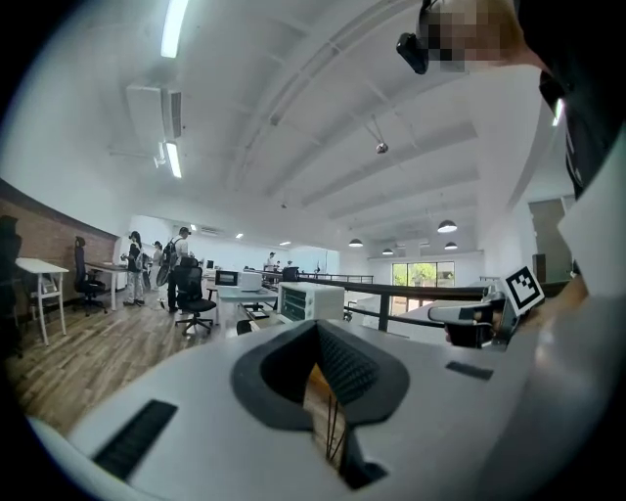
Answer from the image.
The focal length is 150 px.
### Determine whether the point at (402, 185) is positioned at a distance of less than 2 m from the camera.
no

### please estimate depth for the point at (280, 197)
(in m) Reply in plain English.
4.73 m, roughly.

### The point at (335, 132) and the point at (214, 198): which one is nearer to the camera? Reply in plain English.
The point at (335, 132), I think.

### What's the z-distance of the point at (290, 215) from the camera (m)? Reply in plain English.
Maybe 5.26 m.

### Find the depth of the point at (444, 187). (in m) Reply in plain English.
Around 3.04 m.

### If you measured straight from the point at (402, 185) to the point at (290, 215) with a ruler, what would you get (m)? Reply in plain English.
It's about 3.77 m.

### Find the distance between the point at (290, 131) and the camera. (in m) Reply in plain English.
2.33 m or so.

